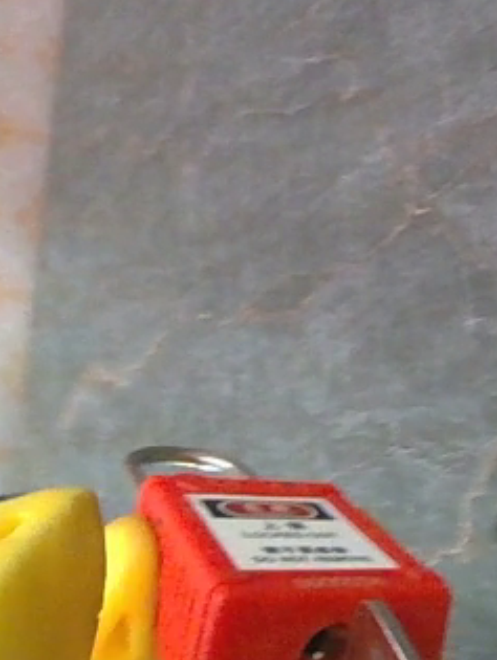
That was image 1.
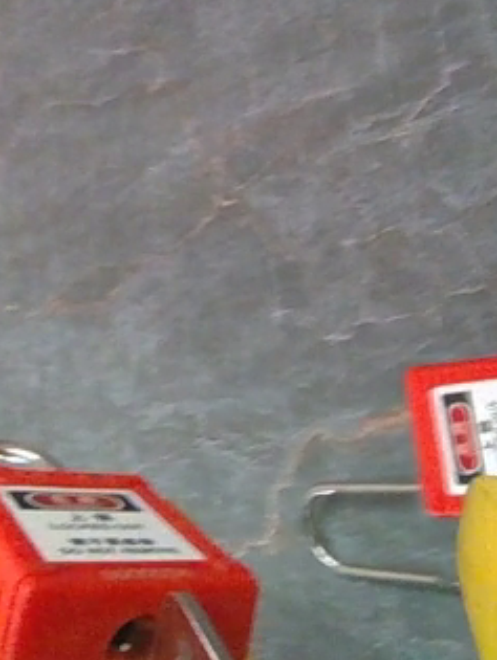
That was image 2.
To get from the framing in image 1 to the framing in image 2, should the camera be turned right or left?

right

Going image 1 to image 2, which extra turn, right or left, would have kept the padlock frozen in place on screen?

left

